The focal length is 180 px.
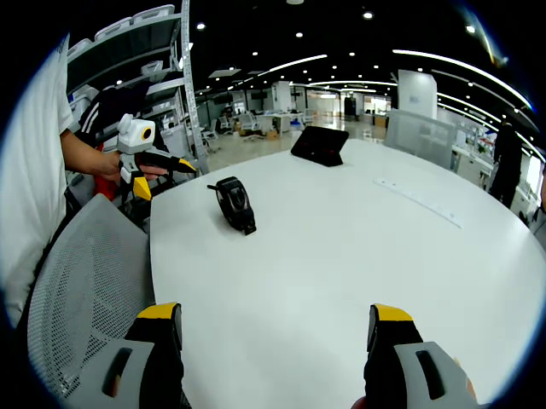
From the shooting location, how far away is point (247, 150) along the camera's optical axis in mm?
3357

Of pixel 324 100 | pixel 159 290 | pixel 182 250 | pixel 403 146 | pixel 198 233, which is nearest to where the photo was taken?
pixel 159 290

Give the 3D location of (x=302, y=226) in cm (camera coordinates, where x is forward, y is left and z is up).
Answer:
(32.3, -4.7, -1.9)

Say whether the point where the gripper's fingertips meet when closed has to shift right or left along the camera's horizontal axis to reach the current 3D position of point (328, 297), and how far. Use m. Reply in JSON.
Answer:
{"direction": "right", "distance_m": 0.062}

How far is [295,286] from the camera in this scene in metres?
0.22

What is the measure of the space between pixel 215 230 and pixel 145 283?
175mm

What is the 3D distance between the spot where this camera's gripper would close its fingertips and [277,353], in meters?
0.09

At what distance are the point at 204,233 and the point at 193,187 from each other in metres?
0.27

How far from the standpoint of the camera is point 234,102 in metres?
4.95

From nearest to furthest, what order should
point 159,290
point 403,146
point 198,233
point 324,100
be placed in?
point 159,290 → point 198,233 → point 403,146 → point 324,100

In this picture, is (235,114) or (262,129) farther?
(235,114)

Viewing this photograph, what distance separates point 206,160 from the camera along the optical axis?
3.496 ft

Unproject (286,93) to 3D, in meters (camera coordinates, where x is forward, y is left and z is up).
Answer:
(4.811, -0.325, 3.935)

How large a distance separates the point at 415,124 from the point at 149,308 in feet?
4.49

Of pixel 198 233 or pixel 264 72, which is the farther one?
pixel 264 72

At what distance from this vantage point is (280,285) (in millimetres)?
226

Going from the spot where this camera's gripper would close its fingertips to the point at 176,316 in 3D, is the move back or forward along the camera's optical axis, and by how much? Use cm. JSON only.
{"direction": "back", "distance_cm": 3.8}

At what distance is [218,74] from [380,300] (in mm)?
5905

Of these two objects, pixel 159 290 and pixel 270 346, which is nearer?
pixel 270 346

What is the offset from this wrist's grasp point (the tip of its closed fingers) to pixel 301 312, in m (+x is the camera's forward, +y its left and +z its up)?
(0.066, -0.026, -0.052)

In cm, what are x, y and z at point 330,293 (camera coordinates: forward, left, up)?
(20.8, -6.9, -9.9)

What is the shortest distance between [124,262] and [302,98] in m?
6.26

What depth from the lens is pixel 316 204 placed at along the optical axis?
0.38 m

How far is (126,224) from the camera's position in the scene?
29.4 cm

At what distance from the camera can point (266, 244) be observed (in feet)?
0.97

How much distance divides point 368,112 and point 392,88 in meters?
1.30

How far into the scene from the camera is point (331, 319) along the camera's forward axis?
0.18 meters
